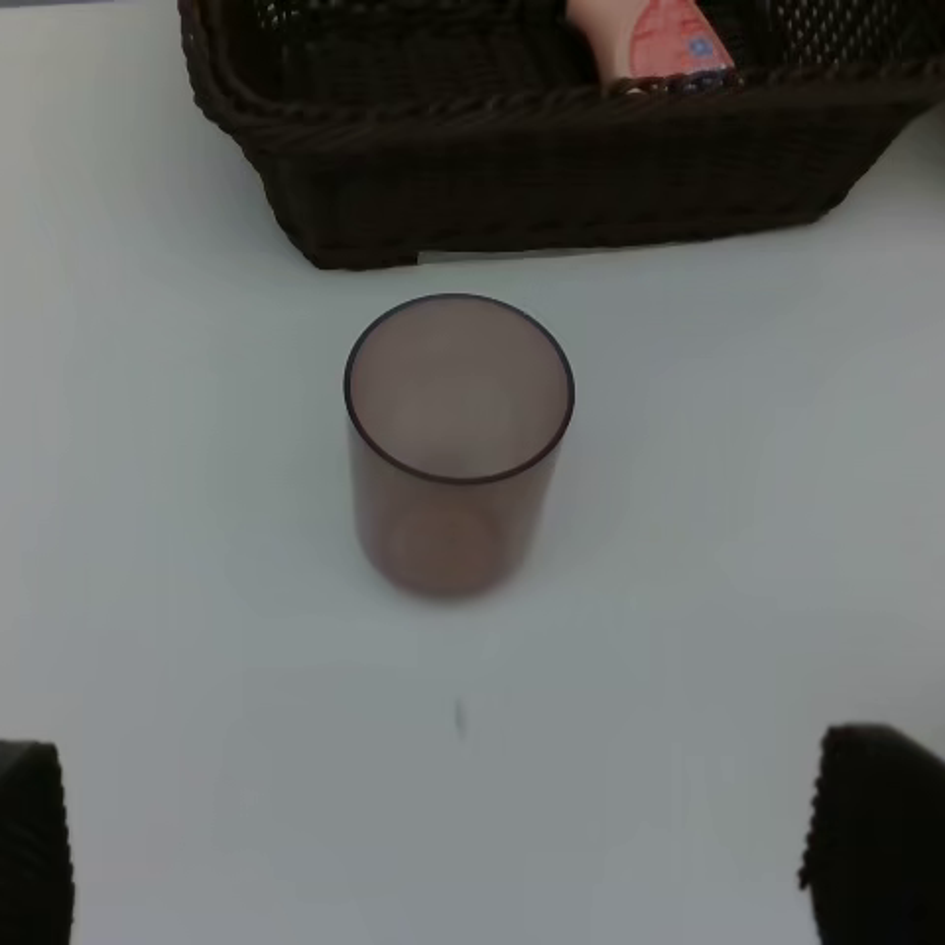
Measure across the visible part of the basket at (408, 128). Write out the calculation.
Physical span ≈ 25.1 cm
Edge pixels: (231, 134), (896, 134)
Span in pixels = 896 − 231 = 665 px
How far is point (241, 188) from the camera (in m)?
0.520
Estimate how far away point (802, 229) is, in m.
0.518
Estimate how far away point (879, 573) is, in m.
0.434
